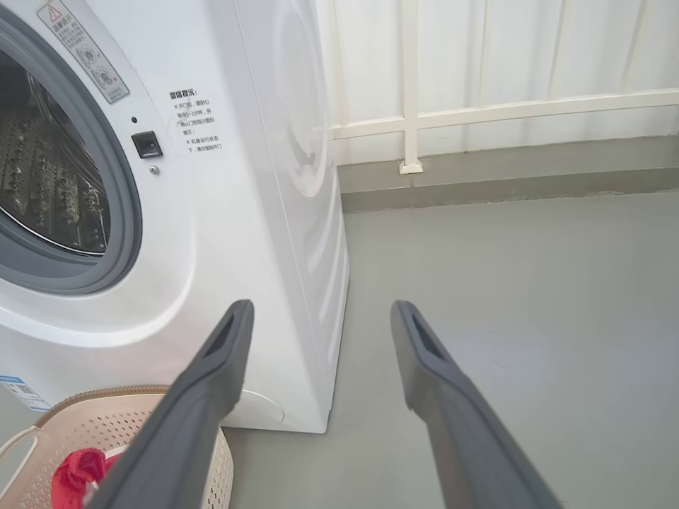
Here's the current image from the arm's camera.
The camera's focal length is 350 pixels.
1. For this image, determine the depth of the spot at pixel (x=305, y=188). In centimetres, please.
42.4 centimetres
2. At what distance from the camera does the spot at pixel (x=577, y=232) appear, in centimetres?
83.7 centimetres
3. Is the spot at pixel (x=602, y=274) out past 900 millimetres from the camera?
no
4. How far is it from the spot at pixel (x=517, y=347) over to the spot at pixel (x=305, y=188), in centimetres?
44.5 centimetres
